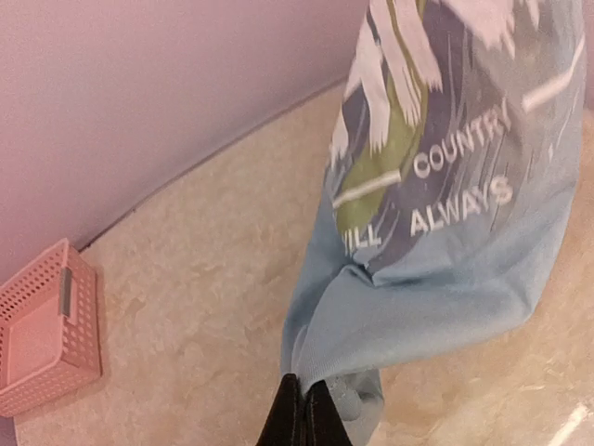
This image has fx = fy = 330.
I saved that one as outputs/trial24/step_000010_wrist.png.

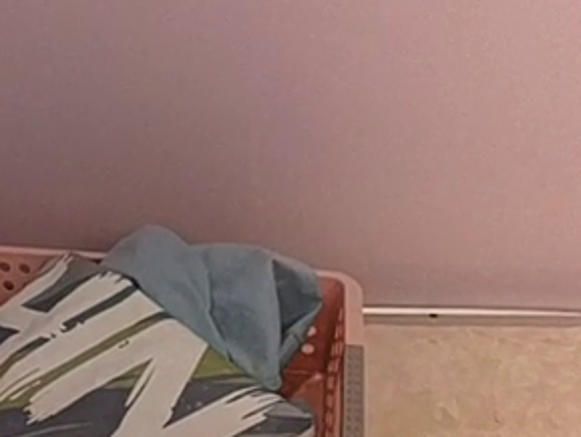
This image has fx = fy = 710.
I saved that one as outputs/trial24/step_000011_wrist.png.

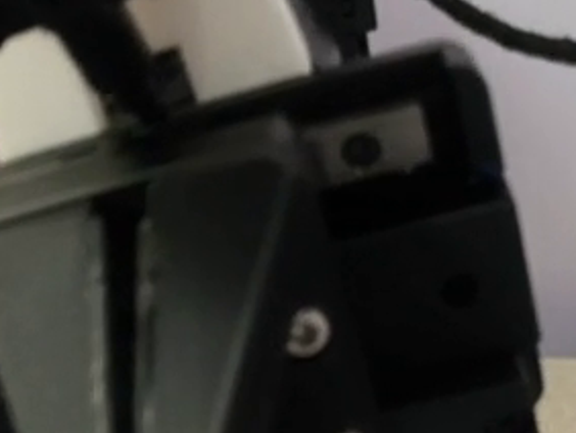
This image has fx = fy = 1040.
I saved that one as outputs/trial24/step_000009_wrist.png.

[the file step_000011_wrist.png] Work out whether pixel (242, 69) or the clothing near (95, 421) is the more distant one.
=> pixel (242, 69)
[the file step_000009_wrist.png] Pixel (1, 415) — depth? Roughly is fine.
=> It's about 6 inches away.
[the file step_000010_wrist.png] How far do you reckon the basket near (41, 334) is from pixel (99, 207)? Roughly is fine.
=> My estimate is 10 inches.
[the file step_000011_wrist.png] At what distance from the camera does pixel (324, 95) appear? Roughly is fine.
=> I'd estimate 18 inches.
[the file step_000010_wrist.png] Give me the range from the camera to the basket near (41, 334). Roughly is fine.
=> 16 inches from the camera.
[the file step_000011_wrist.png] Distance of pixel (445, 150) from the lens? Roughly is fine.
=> Pixel (445, 150) sits about 19 inches away.
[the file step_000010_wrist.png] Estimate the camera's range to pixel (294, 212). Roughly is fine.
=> Its depth is about 17 inches.
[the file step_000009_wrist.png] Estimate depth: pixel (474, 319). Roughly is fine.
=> Approximately 6 inches.
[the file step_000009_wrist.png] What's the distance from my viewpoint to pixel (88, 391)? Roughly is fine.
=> Roughly 4 inches.
